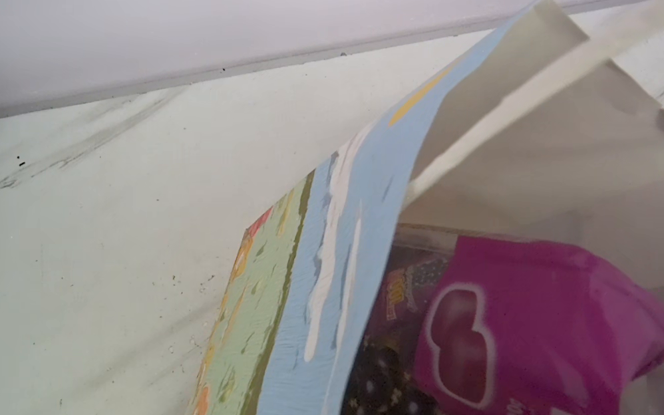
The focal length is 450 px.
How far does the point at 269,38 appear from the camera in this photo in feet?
1.711

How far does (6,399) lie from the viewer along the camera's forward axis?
365mm

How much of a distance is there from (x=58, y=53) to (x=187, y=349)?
0.346 m

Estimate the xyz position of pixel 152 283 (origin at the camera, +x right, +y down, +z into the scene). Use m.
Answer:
(-0.163, 0.066, 0.403)

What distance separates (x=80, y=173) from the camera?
1.535 feet

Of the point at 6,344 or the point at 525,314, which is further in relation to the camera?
the point at 6,344

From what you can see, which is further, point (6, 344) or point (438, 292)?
point (6, 344)

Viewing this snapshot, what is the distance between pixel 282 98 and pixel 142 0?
0.540ft

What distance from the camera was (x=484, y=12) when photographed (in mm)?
533

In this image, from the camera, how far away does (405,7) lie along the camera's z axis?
1.681 feet

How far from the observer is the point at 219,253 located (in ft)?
1.351

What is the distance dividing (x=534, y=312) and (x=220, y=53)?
1.575 feet

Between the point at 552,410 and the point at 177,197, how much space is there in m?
0.391

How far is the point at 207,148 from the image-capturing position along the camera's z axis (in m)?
0.469

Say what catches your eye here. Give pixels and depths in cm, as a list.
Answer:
- purple grape packet (515,328): 13.2 cm

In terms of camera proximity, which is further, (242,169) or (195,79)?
(195,79)

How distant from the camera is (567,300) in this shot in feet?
0.412

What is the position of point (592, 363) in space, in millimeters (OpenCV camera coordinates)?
(70, 40, 119)
